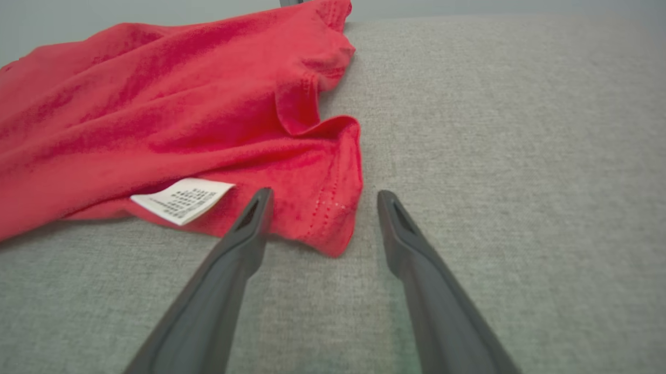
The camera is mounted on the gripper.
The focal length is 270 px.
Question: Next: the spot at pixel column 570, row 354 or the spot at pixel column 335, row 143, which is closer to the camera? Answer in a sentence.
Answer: In the comparison between the spot at pixel column 570, row 354 and the spot at pixel column 335, row 143, the closer to the camera is the spot at pixel column 570, row 354.

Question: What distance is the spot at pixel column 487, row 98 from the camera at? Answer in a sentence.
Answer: The spot at pixel column 487, row 98 is at a depth of 15.8 cm.

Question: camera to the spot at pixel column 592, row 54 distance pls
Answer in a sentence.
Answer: Relative to the camera, the spot at pixel column 592, row 54 sits at a depth of 18.8 cm.

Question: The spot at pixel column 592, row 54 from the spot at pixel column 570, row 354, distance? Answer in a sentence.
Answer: In the real scene, the spot at pixel column 592, row 54 and the spot at pixel column 570, row 354 are separated by 22.1 cm, point to point.

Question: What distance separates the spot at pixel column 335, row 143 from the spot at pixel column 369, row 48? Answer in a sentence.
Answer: The direct distance between the spot at pixel column 335, row 143 and the spot at pixel column 369, row 48 works out to 12.8 cm.

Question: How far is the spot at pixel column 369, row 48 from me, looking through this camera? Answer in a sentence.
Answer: The spot at pixel column 369, row 48 appears at a camera distance of 21.1 cm.

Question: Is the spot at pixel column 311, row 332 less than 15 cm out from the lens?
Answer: Yep.

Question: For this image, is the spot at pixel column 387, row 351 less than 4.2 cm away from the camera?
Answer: Nope.

